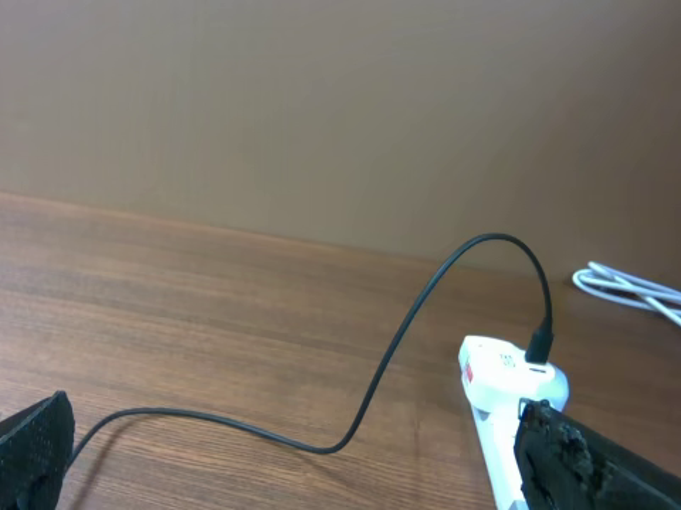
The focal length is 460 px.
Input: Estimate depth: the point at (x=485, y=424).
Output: 34.6 cm
